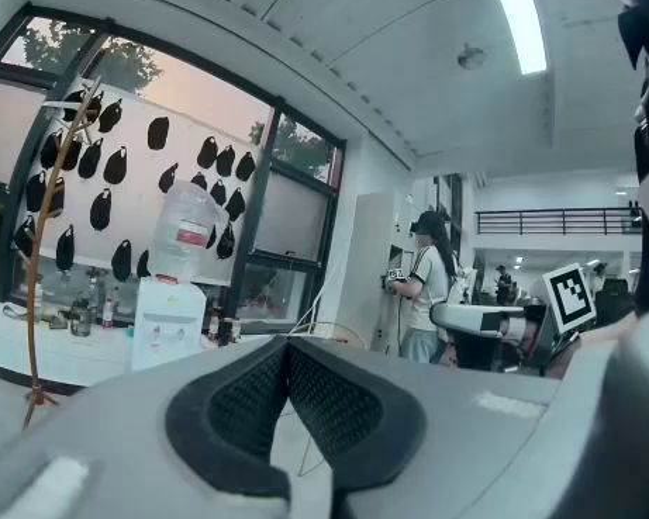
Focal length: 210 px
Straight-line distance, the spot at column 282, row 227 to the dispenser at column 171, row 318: 128 centimetres.
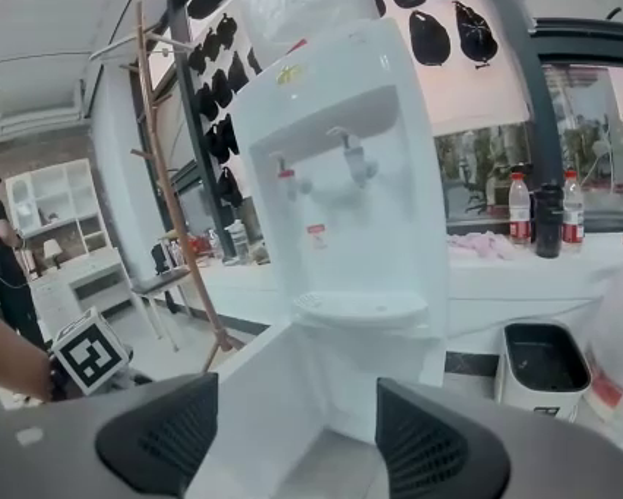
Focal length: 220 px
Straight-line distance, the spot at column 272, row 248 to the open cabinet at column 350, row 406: 45 centimetres.
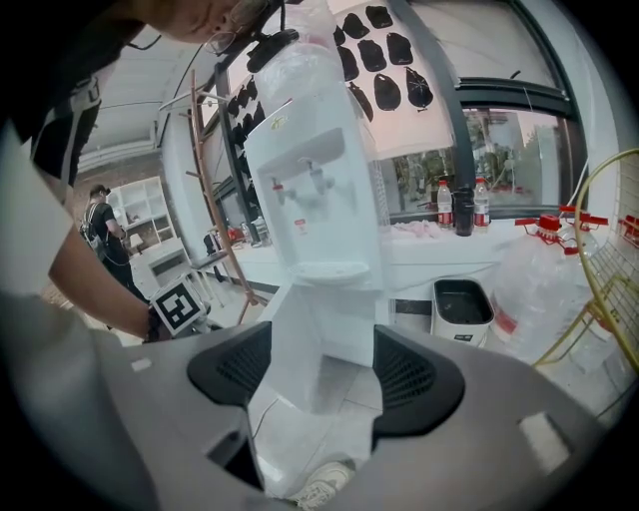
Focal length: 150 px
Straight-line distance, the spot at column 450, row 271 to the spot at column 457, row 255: 8 centimetres.
